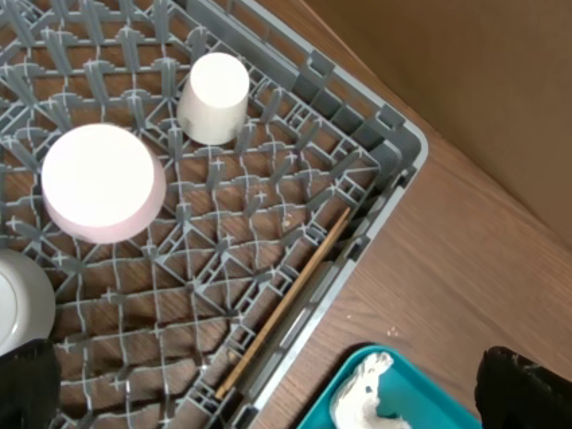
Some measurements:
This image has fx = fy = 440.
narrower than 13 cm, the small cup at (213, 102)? yes
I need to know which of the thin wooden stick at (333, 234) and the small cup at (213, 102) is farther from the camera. the thin wooden stick
